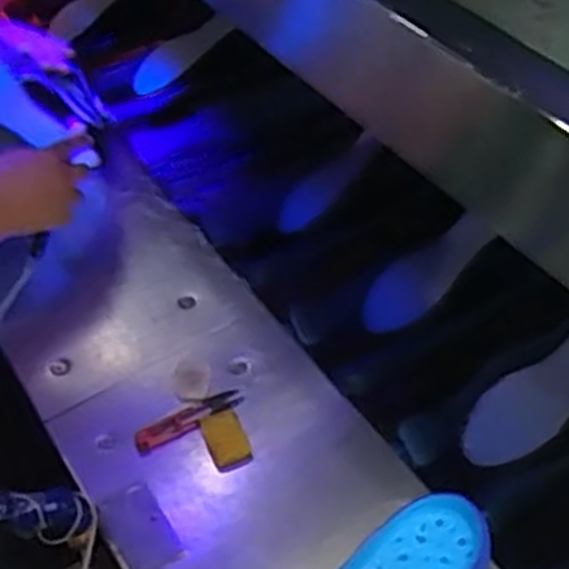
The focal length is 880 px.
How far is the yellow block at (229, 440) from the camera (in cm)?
78.6
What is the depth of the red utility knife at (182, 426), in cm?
80.2
